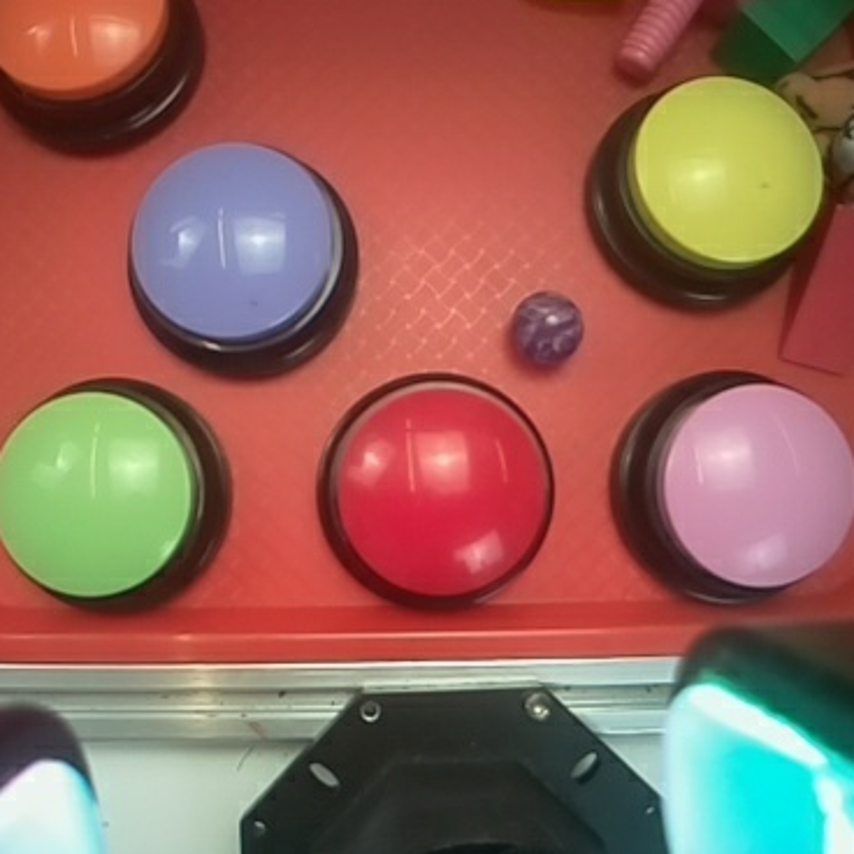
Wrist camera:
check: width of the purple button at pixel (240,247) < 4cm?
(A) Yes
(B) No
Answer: (B) No
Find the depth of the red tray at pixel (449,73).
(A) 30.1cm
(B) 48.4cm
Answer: (A) 30.1cm
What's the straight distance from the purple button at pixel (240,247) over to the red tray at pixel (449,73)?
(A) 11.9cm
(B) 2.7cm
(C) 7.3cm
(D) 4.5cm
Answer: (A) 11.9cm
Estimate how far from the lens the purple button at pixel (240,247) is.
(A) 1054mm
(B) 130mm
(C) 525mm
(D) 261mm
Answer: (D) 261mm
